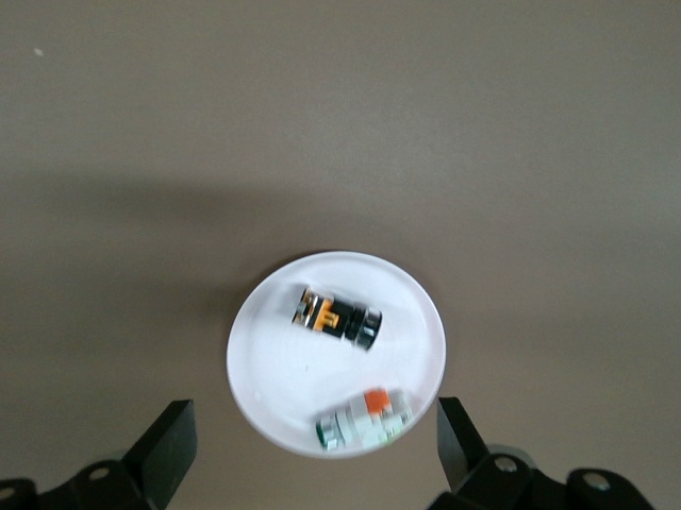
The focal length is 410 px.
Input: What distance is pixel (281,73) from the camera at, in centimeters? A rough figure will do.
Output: 32 centimeters
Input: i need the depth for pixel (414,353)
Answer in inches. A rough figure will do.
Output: 15 inches
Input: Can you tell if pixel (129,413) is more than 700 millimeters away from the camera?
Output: no
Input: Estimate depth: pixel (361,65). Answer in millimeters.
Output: 324 millimeters
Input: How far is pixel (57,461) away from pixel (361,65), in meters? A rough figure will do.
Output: 0.43 meters
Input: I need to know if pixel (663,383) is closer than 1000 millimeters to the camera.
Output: yes
